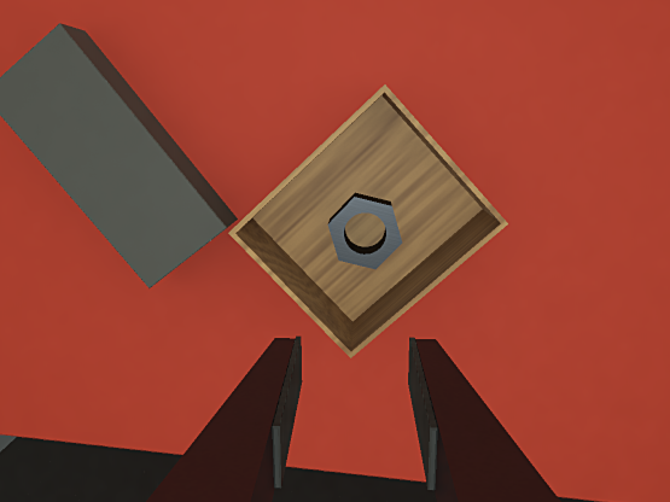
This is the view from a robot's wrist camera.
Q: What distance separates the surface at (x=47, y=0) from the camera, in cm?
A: 34.6 centimetres
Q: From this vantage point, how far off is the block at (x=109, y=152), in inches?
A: 13.1 inches
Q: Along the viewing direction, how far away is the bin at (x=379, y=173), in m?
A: 0.355 metres
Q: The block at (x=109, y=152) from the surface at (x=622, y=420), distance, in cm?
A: 35.8 centimetres
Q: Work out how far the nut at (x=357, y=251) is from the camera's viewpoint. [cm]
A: 35.0 centimetres
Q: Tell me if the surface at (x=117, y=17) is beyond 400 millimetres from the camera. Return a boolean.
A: false
